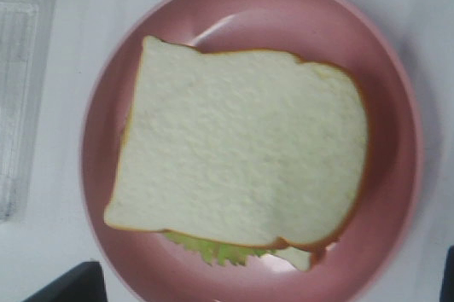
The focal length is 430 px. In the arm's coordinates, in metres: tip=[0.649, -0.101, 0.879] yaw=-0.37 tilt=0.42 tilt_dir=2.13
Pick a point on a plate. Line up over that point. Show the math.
Plate: at (387, 241)
Spot straight below the gripper: (326, 216)
Gap right in the picture ≈ 0.028 m
Gap up in the picture ≈ -0.015 m
Picture right, in the arm's axes = (cos(yaw), sin(yaw)) = (cos(-0.37), sin(-0.37)) = (0.932, -0.362)
Picture up, in the arm's axes = (-sin(yaw), cos(yaw)) = (0.362, 0.932)
Move = gap right × picture right + gap up × picture up = 0.028 × (0.932, -0.362) + (-0.015) × (0.362, 0.932) = (0.021, -0.024) m
Goal = tip + move = (0.649, -0.101) + (0.021, -0.024) = (0.670, -0.125) m
Length of the move = √(0.021² + (-0.024)²) = 0.032 m
Lined up already (within 0.02 m)? 0.032 ≥ 0.02, so no
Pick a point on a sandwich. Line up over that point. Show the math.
Sandwich: at (241, 148)
Spot straight below the gripper: (326, 216)
Gap right in the picture ≈ -0.046 m
Gap up in the picture ≈ 0.033 m
Picture right, in the arm's axes = (cos(yaw), sin(yaw)) = (cos(-0.37), sin(-0.37)) = (0.932, -0.362)
Picture up, in the arm's axes = (-sin(yaw), cos(yaw)) = (0.362, 0.932)
Move = gap right × picture right + gap up × picture up = -0.046 × (0.932, -0.362) + 0.033 × (0.362, 0.932) = (-0.031, 0.047) m
Goal = tip + move = (0.649, -0.101) + (-0.031, 0.047) = (0.618, -0.054) m
Length of the move = √((-0.031)² + 0.047²) = 0.056 m
Lined up already (within 0.02 m)? 0.056 ≥ 0.02, so no
